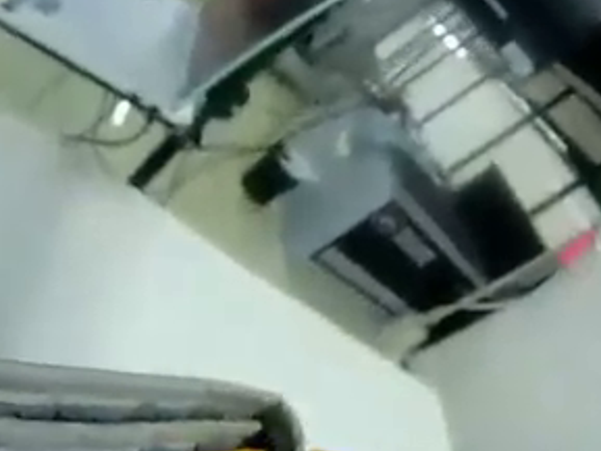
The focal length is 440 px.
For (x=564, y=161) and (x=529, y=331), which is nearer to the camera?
(x=529, y=331)

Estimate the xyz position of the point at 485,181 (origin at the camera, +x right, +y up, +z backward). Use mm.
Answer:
(1573, 382, -3517)

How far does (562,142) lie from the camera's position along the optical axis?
3.36 m

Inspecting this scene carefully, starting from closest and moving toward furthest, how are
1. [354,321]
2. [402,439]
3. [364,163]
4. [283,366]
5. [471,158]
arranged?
[283,366] < [402,439] < [364,163] < [354,321] < [471,158]

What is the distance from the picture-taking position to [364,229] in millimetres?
2159

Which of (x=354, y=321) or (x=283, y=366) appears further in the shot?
(x=354, y=321)

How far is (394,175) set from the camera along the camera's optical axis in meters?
2.07

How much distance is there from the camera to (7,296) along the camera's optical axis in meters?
0.32

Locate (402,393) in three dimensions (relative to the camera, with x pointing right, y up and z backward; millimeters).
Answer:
(201, -325, -800)

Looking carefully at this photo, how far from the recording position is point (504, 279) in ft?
7.81

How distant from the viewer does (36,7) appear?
358 mm

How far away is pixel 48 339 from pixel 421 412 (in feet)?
2.42

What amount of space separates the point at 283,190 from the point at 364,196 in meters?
0.44

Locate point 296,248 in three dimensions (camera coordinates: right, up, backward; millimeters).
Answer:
(-20, -118, -2282)

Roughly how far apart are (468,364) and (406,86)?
3.26 metres

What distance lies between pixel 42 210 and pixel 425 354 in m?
2.70

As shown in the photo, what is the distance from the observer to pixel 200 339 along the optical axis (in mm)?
477

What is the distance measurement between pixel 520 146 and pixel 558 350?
84.22 inches

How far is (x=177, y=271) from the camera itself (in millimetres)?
511

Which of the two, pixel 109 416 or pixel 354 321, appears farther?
pixel 354 321

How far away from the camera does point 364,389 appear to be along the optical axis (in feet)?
2.29

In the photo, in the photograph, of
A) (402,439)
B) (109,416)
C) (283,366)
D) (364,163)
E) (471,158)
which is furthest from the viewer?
(471,158)

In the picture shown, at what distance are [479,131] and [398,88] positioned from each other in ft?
3.64
